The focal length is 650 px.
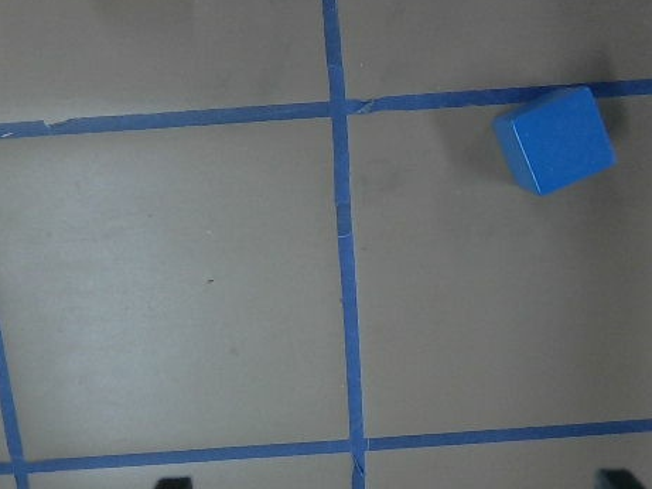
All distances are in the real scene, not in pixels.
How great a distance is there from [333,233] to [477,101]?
128 mm

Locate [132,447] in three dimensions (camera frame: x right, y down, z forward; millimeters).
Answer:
(-140, 147, 476)

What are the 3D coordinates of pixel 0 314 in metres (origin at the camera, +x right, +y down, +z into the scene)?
(-0.224, 0.048, 0.457)

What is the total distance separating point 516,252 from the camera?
1.451ft

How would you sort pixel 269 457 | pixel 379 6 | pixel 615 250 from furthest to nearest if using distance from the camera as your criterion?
pixel 269 457 → pixel 615 250 → pixel 379 6

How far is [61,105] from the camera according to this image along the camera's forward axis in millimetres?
427

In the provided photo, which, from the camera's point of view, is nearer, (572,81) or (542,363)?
(572,81)

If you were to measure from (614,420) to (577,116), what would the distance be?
232mm

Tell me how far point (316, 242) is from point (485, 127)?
135 millimetres

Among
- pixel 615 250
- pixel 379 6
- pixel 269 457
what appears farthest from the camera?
pixel 269 457

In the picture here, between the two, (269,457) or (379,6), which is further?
(269,457)

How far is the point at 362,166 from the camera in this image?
0.431 metres

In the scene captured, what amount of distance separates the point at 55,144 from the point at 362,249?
21.3cm

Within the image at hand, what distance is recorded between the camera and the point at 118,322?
45.6 centimetres

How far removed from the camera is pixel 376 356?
18.08 inches

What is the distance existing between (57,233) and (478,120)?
290 millimetres

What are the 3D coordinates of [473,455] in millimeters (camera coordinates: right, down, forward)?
(107, 155, 474)

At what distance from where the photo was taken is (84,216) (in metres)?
0.441

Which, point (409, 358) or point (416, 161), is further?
point (409, 358)

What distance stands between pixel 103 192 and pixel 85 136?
38 millimetres

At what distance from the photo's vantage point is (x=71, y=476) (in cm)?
48.1

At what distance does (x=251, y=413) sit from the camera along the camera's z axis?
469mm

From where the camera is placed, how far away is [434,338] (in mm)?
456
